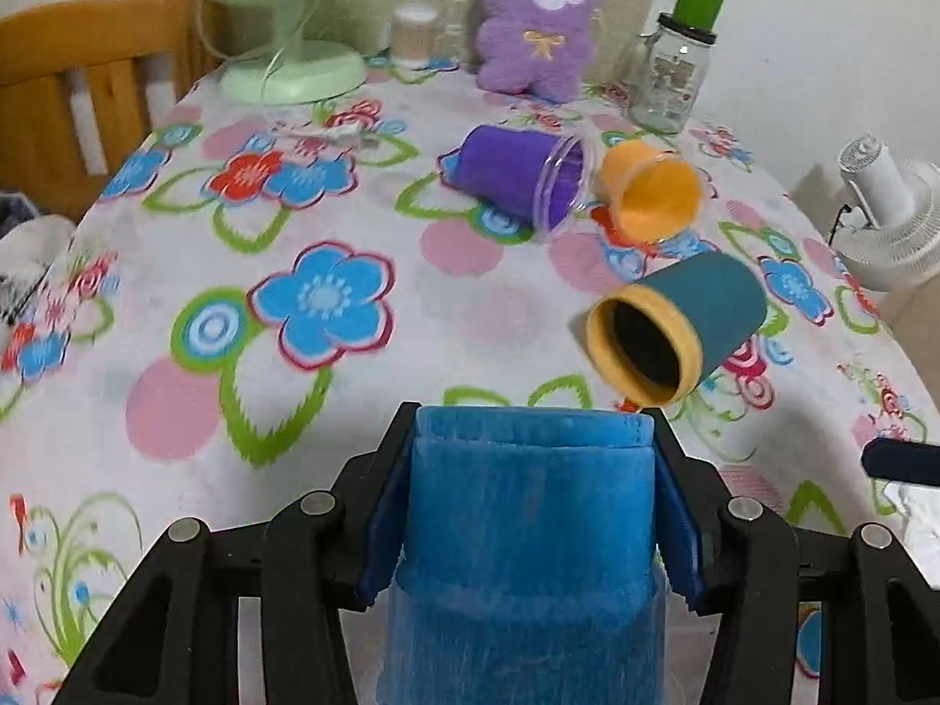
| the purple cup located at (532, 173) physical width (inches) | 2.3 |
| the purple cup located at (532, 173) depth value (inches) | 11.3 |
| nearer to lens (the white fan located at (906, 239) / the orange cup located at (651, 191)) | orange cup |
